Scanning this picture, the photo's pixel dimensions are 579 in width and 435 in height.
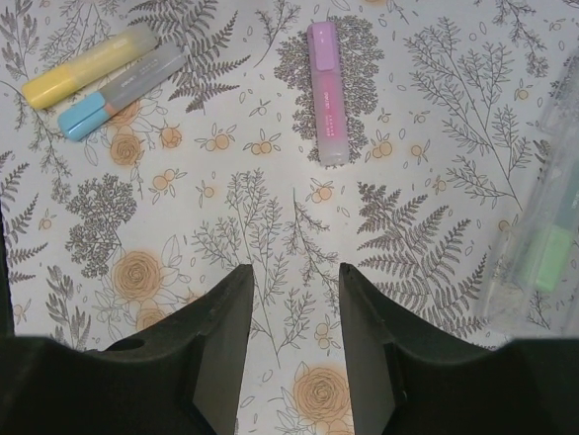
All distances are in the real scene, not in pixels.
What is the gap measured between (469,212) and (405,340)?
0.251m

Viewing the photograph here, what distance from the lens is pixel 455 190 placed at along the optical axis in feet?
0.980

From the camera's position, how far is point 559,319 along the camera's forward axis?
279 mm

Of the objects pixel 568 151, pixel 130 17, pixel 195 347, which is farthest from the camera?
pixel 130 17

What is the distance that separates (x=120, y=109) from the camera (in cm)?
32.8

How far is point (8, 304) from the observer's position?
1.049 feet

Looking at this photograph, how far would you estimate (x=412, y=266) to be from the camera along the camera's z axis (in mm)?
294

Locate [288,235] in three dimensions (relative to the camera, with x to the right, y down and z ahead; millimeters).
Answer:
(-1, 14, 306)

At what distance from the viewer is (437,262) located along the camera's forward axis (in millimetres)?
293

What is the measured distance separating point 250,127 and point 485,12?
21.6cm

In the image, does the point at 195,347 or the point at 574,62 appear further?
the point at 574,62

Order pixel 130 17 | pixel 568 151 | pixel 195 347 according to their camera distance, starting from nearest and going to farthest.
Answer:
pixel 195 347
pixel 568 151
pixel 130 17

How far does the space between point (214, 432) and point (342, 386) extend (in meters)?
0.227

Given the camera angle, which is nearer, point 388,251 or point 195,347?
point 195,347

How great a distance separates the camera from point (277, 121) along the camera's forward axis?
31.9cm

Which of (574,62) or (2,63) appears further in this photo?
(2,63)

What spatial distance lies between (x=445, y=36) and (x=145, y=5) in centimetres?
25.9

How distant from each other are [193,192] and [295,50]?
0.146m

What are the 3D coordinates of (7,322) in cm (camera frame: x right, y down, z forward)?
(-23.1, 8.6, 31.8)

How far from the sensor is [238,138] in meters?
0.320

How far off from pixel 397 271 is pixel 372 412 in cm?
22.3

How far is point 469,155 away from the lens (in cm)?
30.1

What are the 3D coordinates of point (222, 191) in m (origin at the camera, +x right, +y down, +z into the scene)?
(-0.054, -0.021, 0.316)
